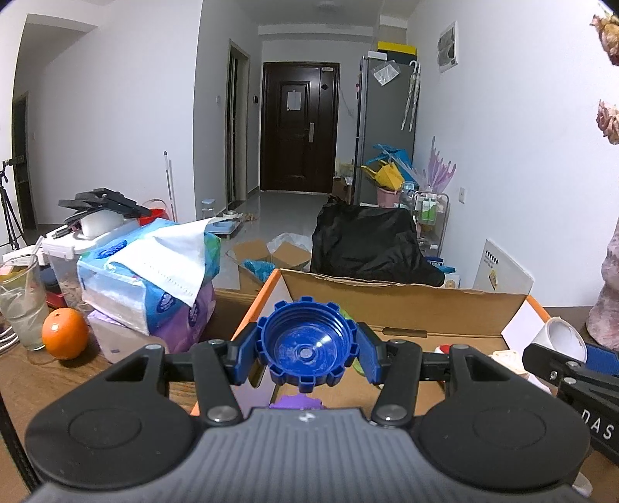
For my depth test, please say which of the blue cap at 306,343 and the cardboard box at 289,255 is the farther object.

cardboard box

check: width of the blue cap at 306,343 < 60 mm? (Y/N)

Y

Judging from the image, how far is the blue cap at 306,343 from the cardboard box at 289,255 (millimeters)? A rough figure will do. Digits only.

1574

